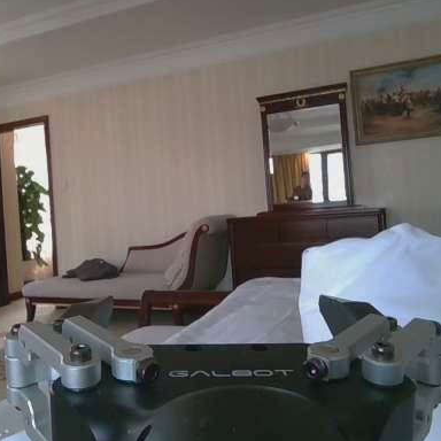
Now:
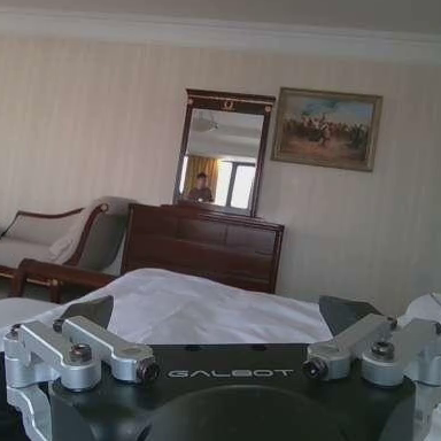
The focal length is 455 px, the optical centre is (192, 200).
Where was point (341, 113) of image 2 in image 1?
[420, 80]
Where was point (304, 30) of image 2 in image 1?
[361, 8]
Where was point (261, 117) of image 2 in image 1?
[336, 106]
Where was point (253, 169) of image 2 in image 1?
[343, 157]
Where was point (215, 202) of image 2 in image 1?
[312, 199]
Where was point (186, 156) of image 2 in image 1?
[271, 161]
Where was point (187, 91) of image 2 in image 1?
[258, 99]
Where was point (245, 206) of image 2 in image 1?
[343, 196]
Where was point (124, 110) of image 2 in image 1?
[203, 133]
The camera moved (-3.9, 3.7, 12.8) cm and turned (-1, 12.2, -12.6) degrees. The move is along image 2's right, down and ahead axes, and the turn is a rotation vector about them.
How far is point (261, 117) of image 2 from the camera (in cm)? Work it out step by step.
In image 1: (336, 106)
Lens distortion: small
With the camera's turn undone = (336, 106) rotated by (1, -12.2, 12.6) degrees = (253, 124)
Disparity in x = 253 − 261 = -8 px, too small to triangulate
Estimated depth ≈ 363.0 cm
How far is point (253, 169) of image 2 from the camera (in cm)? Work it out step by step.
In image 1: (343, 157)
Lens distortion: small
With the camera's turn undone = (343, 157) rotated by (1, -12.2, 12.6) degrees = (248, 173)
Disparity in x = 248 − 253 = -5 px, too small to triangulate
Estimated depth ≈ 363.2 cm
